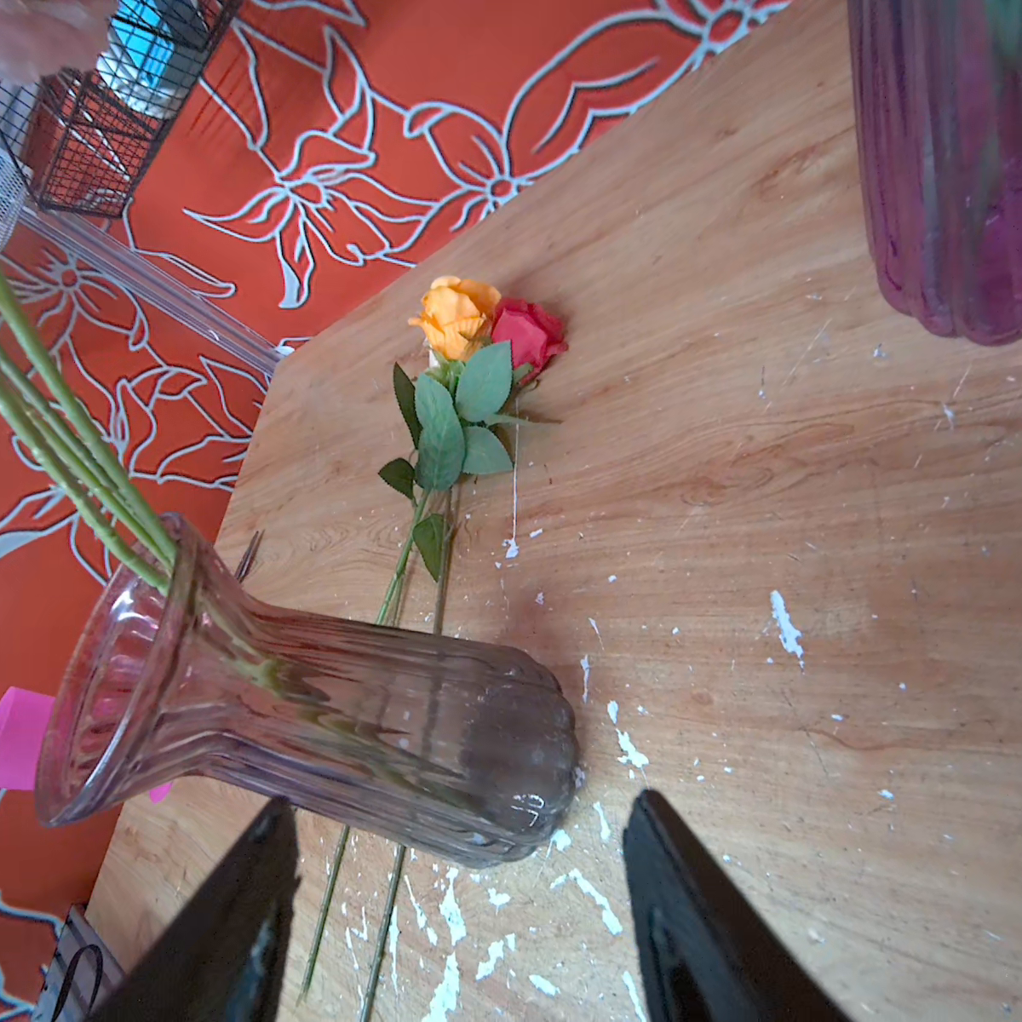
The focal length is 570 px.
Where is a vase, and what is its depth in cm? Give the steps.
Pixel: (413, 732)
Edges: (69, 666), (573, 716)
Size in the image = √((573 - 69)² + (716 - 666)²) = 506 px
Real size ≈ 22.2 cm
Distance from the camera = focal length · real size / size in the image = 570 · 22.2 / 506 = 25.0 cm
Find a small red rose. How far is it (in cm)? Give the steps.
Pixel: (526, 324)
Edges: (502, 302), (550, 359)
Size in the image = √((550 - 502)² + (359 - 302)²) = 75 px
Real size ≈ 5.2 cm
Distance from the camera = focal length · real size / size in the image = 570 · 5.2 / 75 = 39.5 cm
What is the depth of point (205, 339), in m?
0.891
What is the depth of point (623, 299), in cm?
40.3
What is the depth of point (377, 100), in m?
0.553
